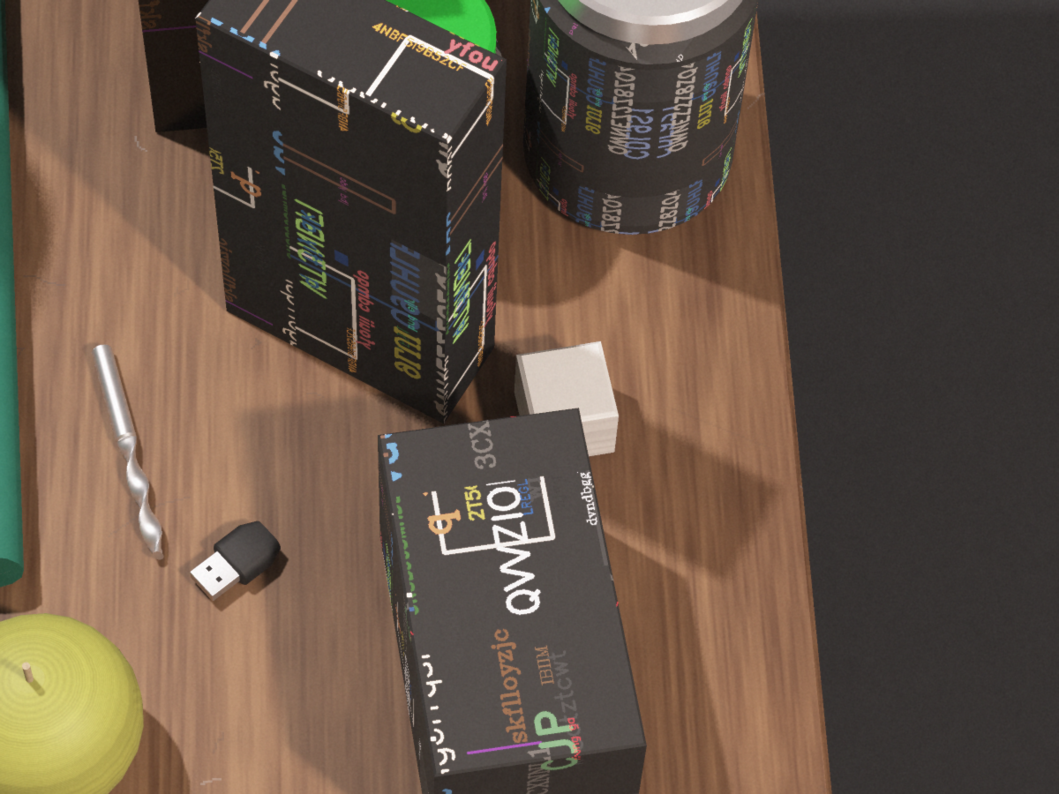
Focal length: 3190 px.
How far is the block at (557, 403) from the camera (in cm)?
114.2
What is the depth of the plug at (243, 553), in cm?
108.8
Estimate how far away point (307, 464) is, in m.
1.107
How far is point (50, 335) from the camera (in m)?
1.128
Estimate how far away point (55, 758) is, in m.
0.997
